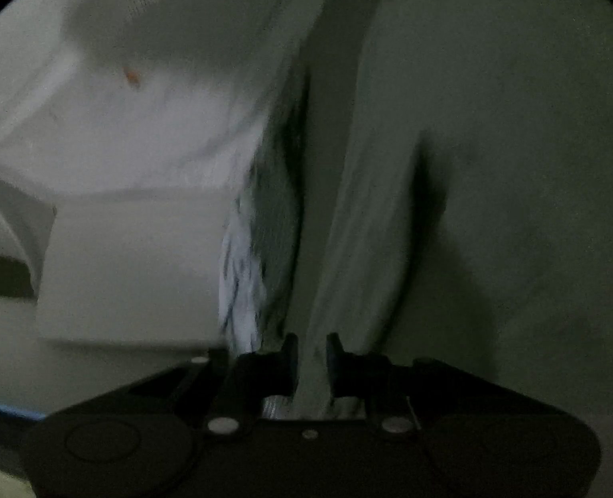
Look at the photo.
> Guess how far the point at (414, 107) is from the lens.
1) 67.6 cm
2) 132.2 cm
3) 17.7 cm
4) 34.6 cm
3
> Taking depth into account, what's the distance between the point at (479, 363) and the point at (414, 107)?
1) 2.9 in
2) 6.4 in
2
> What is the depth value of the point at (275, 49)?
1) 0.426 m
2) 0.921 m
1
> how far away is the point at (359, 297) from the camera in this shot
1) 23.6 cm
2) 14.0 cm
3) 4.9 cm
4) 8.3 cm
1
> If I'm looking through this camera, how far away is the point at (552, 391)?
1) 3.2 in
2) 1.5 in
1
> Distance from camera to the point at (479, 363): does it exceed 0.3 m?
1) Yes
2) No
2
